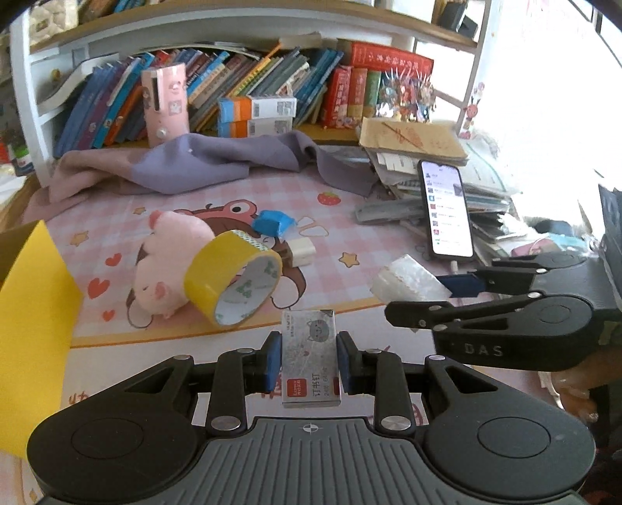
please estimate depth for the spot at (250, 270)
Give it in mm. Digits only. 305
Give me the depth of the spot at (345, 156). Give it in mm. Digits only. 539
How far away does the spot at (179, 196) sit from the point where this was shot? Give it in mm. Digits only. 424
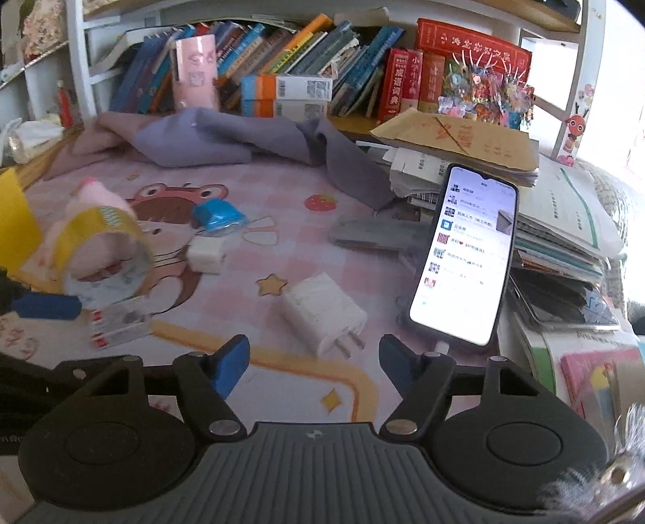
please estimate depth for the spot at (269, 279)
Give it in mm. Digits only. 260
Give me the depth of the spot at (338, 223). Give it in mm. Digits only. 305
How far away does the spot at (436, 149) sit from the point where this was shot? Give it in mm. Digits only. 262
